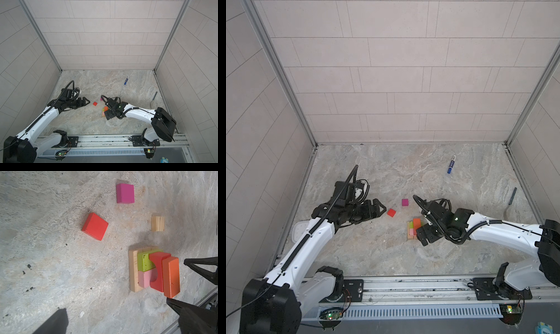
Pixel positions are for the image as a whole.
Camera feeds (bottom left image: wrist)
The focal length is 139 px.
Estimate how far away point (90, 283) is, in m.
0.225
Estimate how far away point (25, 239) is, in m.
0.169
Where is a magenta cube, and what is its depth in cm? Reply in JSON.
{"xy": [125, 193], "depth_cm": 24.1}
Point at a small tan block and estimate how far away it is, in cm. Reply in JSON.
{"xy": [157, 223], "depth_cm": 30.1}
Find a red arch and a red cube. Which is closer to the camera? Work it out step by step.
Red arch: pixel (157, 262), depth ≈ 24.8 cm
Red cube: pixel (95, 226), depth ≈ 20.9 cm
Compare the depths: 20.9 < 24.8
Closer to the camera: red cube
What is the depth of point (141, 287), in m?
0.272
